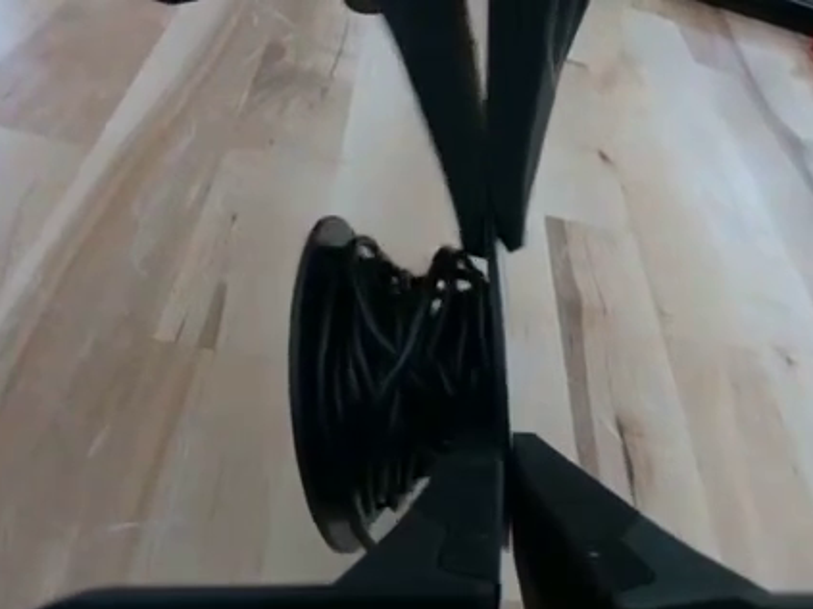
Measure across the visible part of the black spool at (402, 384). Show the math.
Physical size ~ 3.7 cm
Edge pixels: (291, 384), (502, 384)
Apparent size = 502 - 291 = 211 px
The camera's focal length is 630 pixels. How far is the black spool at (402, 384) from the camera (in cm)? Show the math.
Distance = focal length * physical size / apparent size = 630 * 3.7 / 211 = 11.0 cm
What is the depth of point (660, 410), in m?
0.220
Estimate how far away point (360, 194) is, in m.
0.248
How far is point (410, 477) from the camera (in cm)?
11.7
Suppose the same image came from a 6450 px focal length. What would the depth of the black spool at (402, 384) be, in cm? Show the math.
Distance = focal length * physical size / apparent size = 6450 * 3.7 / 211 = 113.1 cm
